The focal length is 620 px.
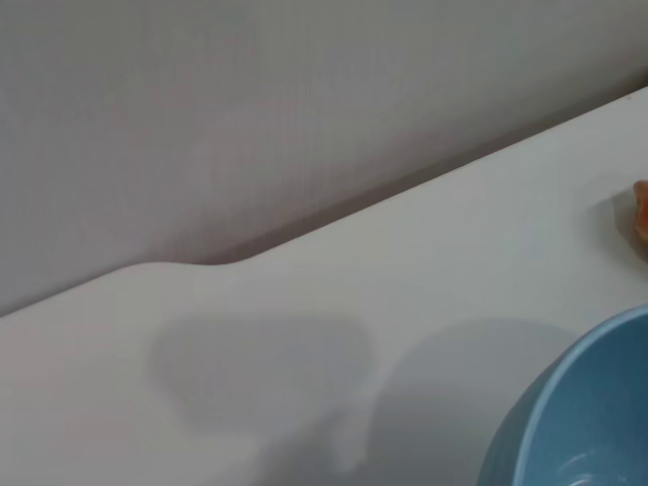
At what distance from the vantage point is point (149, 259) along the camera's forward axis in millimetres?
326

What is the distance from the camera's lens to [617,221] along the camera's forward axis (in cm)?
34.5

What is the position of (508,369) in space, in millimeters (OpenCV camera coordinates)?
(91, 59, 296)

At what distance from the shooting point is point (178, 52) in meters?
0.235

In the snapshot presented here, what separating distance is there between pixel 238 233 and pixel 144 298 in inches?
2.57

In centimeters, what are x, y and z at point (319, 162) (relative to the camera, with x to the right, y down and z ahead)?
(0.1, -4.5, 33.3)

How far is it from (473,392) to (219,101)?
0.175 metres

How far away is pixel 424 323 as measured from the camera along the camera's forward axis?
0.308 metres

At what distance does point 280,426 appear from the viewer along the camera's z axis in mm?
278

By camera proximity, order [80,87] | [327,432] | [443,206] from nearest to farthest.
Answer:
[80,87], [327,432], [443,206]

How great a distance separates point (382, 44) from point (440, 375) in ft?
0.516

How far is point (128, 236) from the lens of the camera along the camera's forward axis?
0.996 feet

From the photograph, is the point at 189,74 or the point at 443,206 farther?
the point at 443,206

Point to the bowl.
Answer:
(587,415)

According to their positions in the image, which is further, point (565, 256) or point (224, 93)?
point (565, 256)

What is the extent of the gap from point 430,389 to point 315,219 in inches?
5.17

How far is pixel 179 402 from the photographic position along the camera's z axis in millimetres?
282

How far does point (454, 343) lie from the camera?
0.302 meters
